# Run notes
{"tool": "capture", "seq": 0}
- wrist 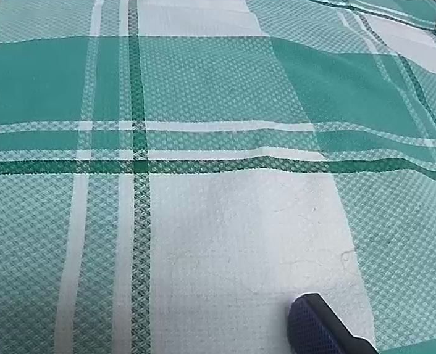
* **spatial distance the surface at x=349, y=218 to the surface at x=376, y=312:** 1.5 inches
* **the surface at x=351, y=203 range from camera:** 5.9 inches
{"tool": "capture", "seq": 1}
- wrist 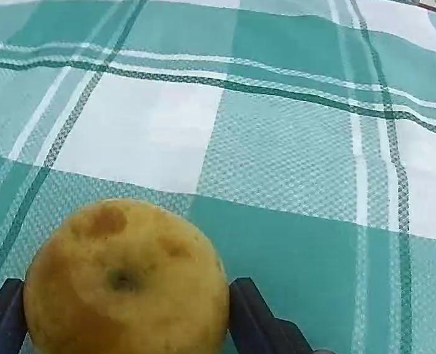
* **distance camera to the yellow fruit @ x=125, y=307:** 3.4 inches
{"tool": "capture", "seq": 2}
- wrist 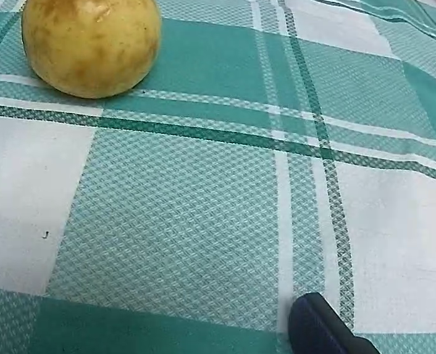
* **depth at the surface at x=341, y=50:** 9.0 inches
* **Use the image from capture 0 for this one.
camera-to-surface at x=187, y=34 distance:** 8.3 inches
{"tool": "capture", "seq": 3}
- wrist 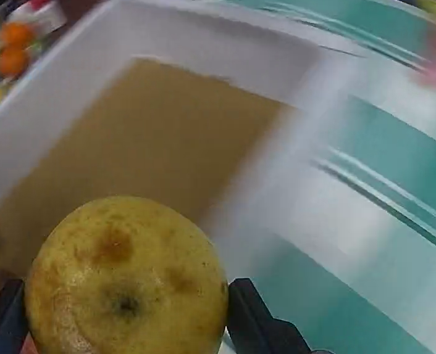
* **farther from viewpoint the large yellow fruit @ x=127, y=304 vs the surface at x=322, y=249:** The surface at x=322, y=249
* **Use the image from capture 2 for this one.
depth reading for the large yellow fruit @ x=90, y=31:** 5.1 inches
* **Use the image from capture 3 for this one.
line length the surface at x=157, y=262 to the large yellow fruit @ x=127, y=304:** 0.5 inches
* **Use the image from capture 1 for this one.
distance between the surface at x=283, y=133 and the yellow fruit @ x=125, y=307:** 5.3 inches
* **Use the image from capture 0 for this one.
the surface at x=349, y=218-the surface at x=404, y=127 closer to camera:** The surface at x=349, y=218
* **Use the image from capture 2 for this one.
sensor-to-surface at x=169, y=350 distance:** 4.0 inches
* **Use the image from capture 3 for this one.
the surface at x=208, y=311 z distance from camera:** 4.0 inches
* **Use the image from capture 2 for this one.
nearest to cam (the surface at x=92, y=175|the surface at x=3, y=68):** The surface at x=92, y=175
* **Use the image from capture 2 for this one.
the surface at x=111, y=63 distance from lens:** 5.5 inches
